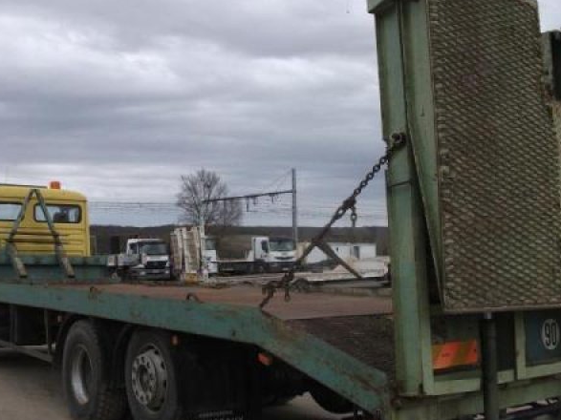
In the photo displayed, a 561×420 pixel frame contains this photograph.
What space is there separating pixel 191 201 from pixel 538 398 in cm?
6146

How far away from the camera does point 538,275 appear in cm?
384

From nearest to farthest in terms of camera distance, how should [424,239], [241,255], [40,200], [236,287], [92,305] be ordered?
[424,239], [92,305], [236,287], [40,200], [241,255]

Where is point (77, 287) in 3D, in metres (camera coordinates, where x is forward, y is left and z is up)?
(7.25, 2.05, -0.79)

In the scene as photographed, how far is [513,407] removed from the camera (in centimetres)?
427

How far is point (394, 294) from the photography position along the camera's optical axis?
3637 mm

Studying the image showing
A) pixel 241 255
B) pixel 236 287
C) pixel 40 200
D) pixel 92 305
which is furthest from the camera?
pixel 241 255

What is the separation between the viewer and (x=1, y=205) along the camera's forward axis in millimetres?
11210

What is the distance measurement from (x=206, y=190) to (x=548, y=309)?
62.9 metres

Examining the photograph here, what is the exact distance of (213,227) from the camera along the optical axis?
6082cm

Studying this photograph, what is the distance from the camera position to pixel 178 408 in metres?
5.24

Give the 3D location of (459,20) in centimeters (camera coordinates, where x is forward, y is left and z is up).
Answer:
(369, -93, 98)

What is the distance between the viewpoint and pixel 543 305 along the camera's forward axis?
3.81 metres

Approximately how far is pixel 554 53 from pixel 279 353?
8.09ft

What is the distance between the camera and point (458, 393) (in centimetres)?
373

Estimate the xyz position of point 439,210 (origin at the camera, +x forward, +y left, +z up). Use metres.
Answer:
(3.50, -0.79, 0.00)

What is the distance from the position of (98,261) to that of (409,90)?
8322mm

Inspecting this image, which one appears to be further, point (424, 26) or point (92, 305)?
point (92, 305)

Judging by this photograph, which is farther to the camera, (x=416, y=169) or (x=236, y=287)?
(x=236, y=287)

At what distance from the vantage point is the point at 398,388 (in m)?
3.56

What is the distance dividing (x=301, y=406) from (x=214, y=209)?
5744 centimetres

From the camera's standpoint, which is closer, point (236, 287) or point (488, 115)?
point (488, 115)

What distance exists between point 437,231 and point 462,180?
308 millimetres
